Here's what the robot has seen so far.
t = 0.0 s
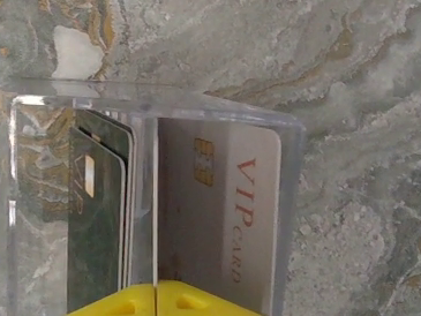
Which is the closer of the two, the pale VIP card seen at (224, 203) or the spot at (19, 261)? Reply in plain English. The pale VIP card seen at (224, 203) is nearer the lens.
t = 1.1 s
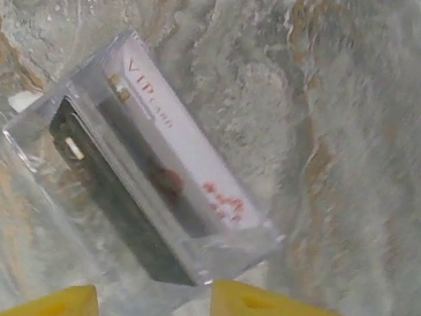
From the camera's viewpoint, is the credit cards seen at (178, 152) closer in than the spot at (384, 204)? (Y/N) Y
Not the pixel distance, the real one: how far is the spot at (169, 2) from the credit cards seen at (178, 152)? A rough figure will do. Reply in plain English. It's about 92 mm.
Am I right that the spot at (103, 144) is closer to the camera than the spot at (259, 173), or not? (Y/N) Y
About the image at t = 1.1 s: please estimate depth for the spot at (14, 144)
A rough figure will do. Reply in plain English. That's 219 mm.
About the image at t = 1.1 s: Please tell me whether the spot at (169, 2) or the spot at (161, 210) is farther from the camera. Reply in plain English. The spot at (169, 2) is the more distant one.
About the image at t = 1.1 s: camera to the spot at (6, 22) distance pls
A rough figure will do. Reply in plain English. Around 216 mm.
